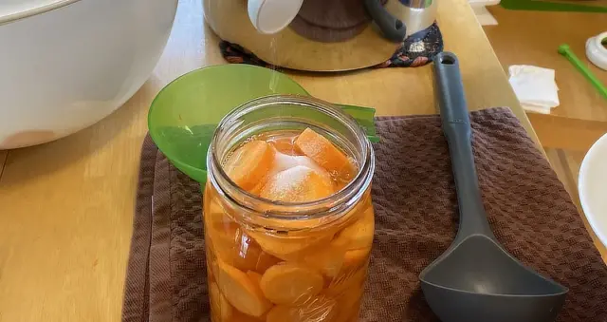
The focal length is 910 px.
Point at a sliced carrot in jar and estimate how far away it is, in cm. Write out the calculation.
Position in the image: (286, 244)
Endpoints: (255, 240), (329, 240)
Span in pixels = 329 - 255 = 74 px
Physical span ≈ 3.8 cm
Depth = focal length * physical span / span in pixels = 910 * 3.8 / 74 = 46.7 cm
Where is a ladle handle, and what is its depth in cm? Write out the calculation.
Position in the image: (460, 145)
Endpoints: (443, 52), (475, 233)
Span in pixels = sqrt((475 - 443)^2 + (233 - 52)^2) = 184 px
Physical span ≈ 12.5 cm
Depth = focal length * physical span / span in pixels = 910 * 12.5 / 184 = 61.8 cm
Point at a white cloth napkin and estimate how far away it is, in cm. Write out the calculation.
Position in the image: (534, 87)
Endpoints: (512, 65), (553, 106)
Span in pixels = sqrt((553 - 512)^2 + (106 - 65)^2) = 58 px
Physical span ≈ 5.8 cm
Depth = focal length * physical span / span in pixels = 910 * 5.8 / 58 = 91.0 cm
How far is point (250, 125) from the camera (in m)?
0.527
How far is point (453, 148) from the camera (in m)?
0.612
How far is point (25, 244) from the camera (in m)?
0.567
